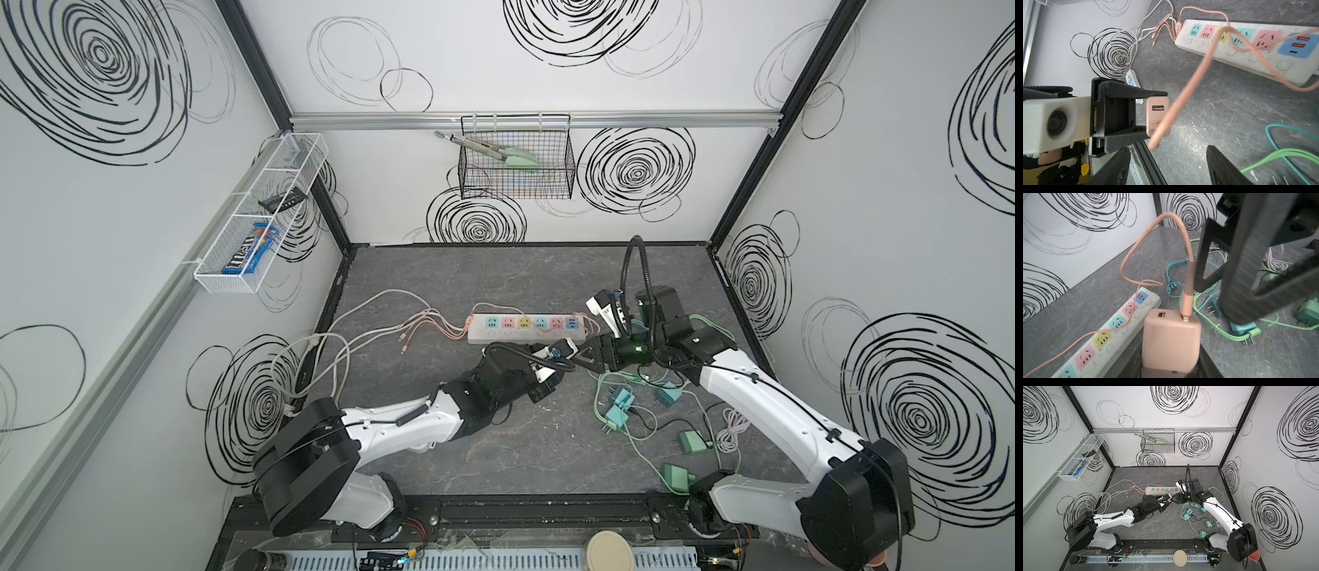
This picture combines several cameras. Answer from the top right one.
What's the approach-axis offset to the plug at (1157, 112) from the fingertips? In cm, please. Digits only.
2.5
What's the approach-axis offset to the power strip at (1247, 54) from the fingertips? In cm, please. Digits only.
14.6
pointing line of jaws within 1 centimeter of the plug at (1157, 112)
No.
